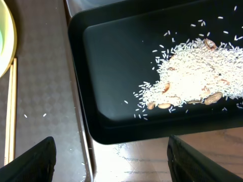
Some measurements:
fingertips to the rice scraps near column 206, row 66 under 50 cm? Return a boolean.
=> true
